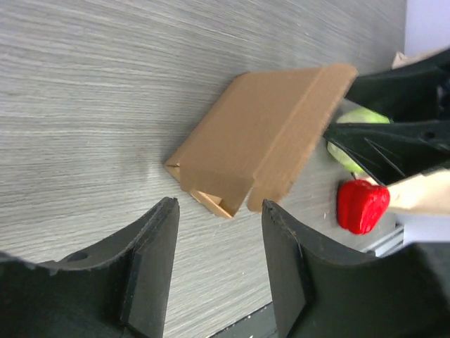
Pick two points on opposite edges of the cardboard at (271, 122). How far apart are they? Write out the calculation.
Physical size ≈ 15.8 cm
Opposite edges: (204, 204), (317, 67)
Size in pixels = √((317 - 204)² + (204 - 67)²) = 178 px
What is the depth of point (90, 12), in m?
0.21
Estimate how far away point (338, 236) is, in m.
0.49
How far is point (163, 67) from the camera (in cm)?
24.9
